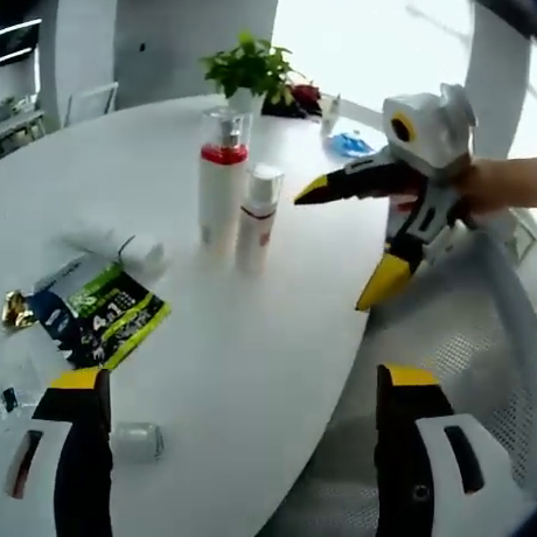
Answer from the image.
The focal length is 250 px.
Input: If a depth image from this camera shows near things brighter, would the potted plant appear brighter than the shorter white bottle @ x=265, y=178?
Output: No
Input: Using a heat-style depth colormap where near is light and far is dark, would the potted plant or the shorter white bottle @ x=265, y=178 be the lighter patch? Answer the shorter white bottle @ x=265, y=178 or the potted plant.
Output: The shorter white bottle
Input: Counting pixel rows from the top of the image, which of the potted plant or the shorter white bottle @ x=265, y=178 has the lower row index?
Output: The potted plant
